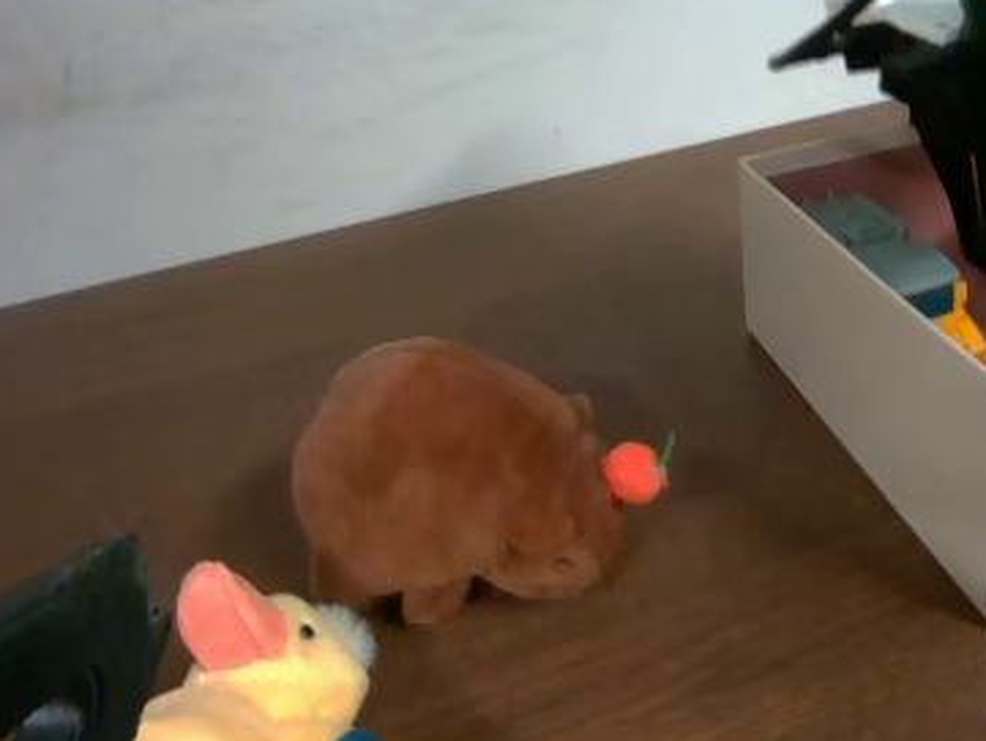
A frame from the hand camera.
Q1. If sunlight bounced off a mirror at the brown plush at [449, 455] and landed on the yellow plush at [271, 695], which way in the frame would the reflected light travel, left or right?
A1. Left.

Q2. If a cloth were dragged sideways across the view toward the right, which would be the final one it met, the brown plush at [449, 455] or the yellow plush at [271, 695]?
A2. The brown plush.

